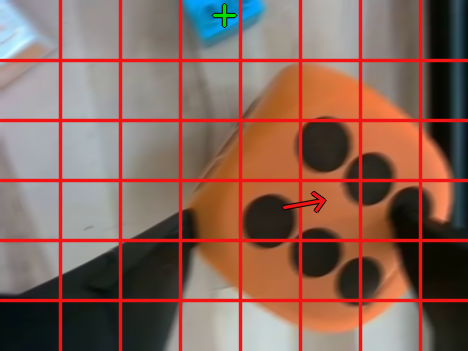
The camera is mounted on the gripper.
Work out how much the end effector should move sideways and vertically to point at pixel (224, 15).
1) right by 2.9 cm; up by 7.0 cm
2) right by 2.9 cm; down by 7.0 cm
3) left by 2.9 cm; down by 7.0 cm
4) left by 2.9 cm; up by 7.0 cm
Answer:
4)
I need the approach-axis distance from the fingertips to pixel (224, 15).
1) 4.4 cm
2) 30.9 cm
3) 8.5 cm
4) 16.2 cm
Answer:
1)
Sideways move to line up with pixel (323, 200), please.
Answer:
right by 0.5 cm
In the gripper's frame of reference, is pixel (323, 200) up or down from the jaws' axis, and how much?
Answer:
up by 1.4 cm
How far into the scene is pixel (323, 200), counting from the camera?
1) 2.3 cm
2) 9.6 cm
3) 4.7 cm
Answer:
2)
